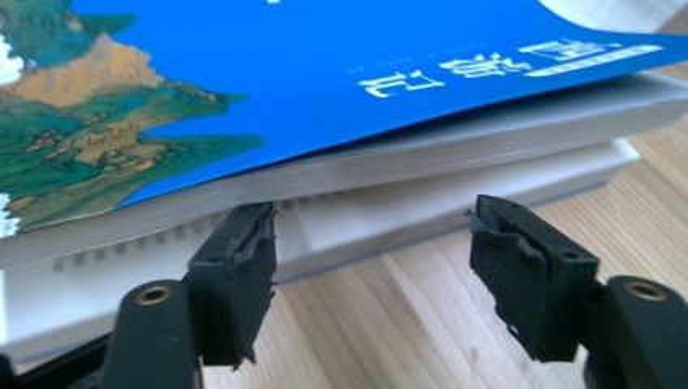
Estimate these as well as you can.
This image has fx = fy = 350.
point column 606, row 222 range from camera ... 15.1 cm
nearer to lens (point column 458, row 360 / point column 630, row 169) ... point column 458, row 360
estimated depth of point column 365, row 258 ... 14.0 cm
